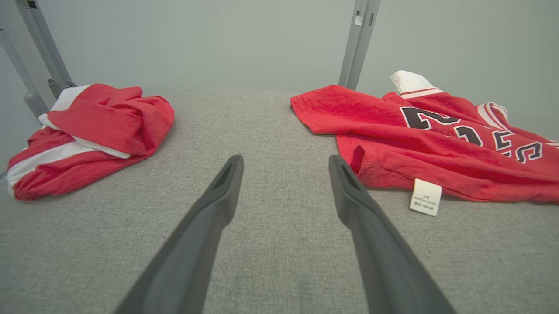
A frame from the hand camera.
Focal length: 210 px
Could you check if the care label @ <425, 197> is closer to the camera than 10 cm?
No.
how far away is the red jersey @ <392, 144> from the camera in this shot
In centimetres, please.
The estimated depth of the red jersey @ <392, 144> from the camera is 27.6 cm.
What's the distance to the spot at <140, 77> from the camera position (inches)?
The camera sees the spot at <140, 77> at a depth of 29.1 in.
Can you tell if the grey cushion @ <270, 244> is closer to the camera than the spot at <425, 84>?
Yes.
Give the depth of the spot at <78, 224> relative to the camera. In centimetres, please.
The spot at <78, 224> has a depth from the camera of 17.8 cm.
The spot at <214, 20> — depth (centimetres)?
Along the camera's viewing axis, the spot at <214, 20> is 62.9 cm out.
